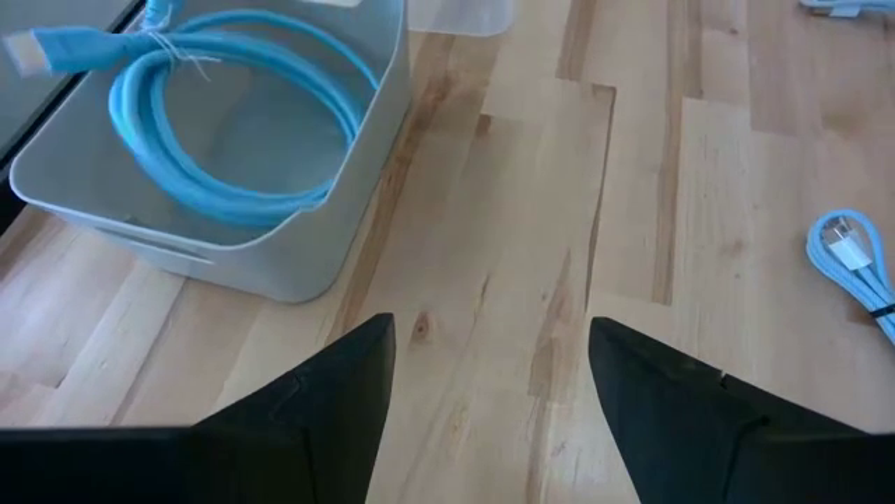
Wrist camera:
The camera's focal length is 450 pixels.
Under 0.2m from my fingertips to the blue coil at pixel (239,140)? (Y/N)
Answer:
N.
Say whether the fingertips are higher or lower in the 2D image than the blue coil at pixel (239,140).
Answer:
Lower.
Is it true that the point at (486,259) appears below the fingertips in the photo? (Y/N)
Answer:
N.
